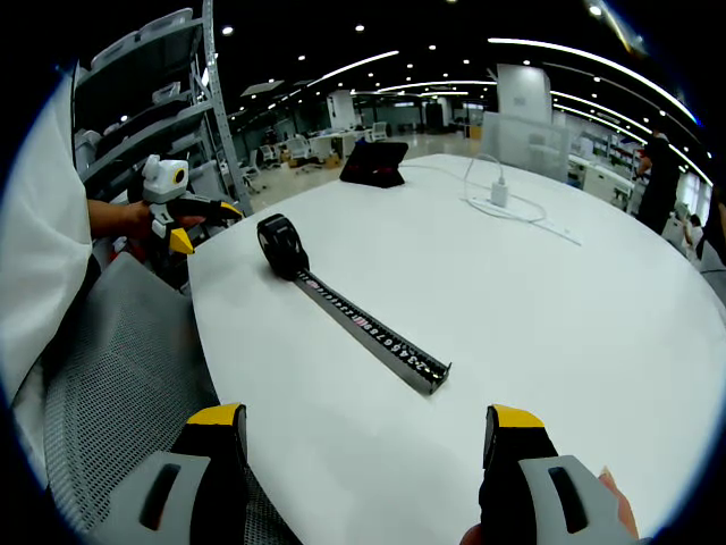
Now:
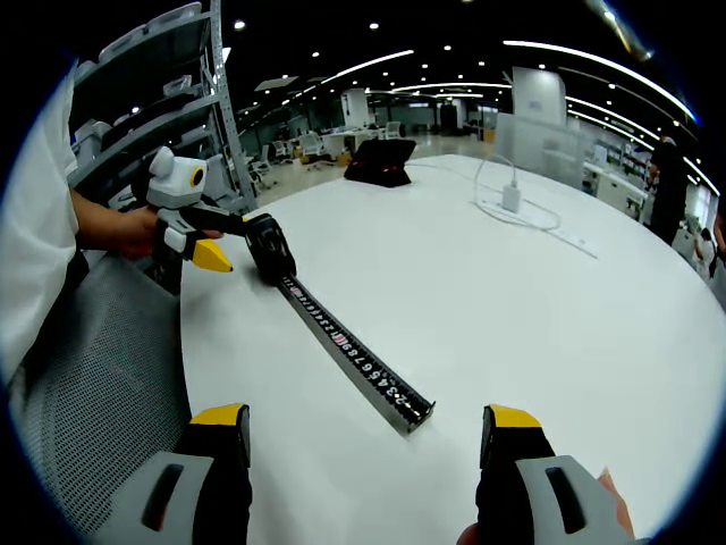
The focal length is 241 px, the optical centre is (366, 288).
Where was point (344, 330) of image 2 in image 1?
[364, 315]
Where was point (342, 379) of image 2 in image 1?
[364, 356]
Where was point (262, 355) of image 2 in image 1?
[286, 343]
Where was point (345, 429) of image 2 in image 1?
[373, 399]
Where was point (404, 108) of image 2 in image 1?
[389, 108]
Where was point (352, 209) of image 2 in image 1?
[352, 209]
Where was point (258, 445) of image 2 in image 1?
[291, 424]
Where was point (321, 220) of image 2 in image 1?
[324, 220]
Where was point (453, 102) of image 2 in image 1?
[438, 101]
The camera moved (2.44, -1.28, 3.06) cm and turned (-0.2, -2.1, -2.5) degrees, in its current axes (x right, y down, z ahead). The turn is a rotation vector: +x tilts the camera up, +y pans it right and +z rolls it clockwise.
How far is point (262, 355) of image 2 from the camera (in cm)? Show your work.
Same point in image 1: (286, 343)
Lens distortion: too large to triangulate
Depth by eye ≈ 21.8 cm
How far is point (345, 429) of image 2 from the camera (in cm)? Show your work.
Same point in image 1: (373, 399)
Lens distortion: too large to triangulate
Depth by eye ≈ 15.9 cm
